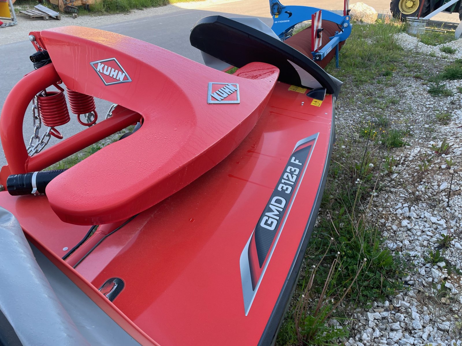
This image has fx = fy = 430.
Report the depth value at the red spring pair.
Answer:
around 6.2 feet
What is the distance between the camera and the red metal tube at (82,139)?
Answer:
around 6.0 feet
distance from camera to the metal chain at (36,136)?
Answer:
around 6.0 feet
